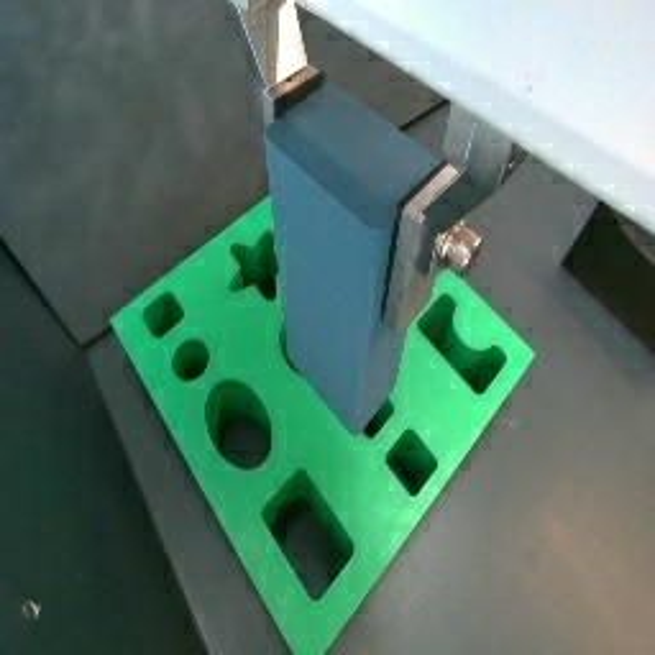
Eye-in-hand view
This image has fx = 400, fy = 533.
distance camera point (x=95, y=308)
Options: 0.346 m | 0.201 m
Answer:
0.346 m
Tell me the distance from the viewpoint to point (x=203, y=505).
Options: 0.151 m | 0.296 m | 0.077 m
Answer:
0.296 m
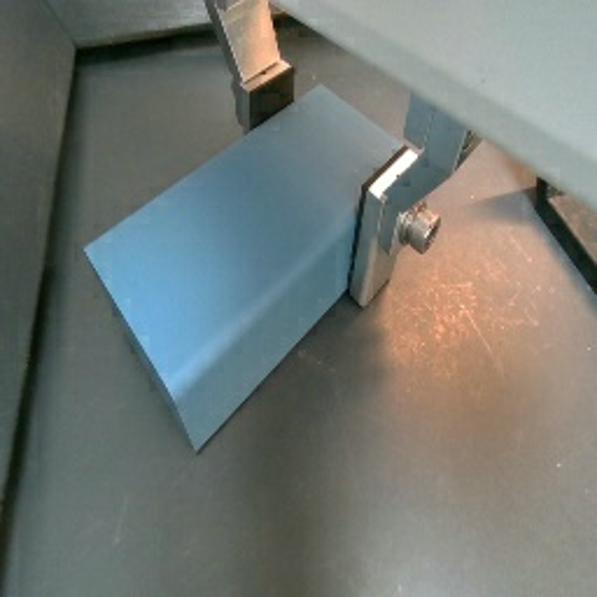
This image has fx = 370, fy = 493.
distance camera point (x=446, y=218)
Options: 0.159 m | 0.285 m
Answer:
0.159 m
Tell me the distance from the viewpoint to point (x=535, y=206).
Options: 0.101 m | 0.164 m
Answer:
0.164 m
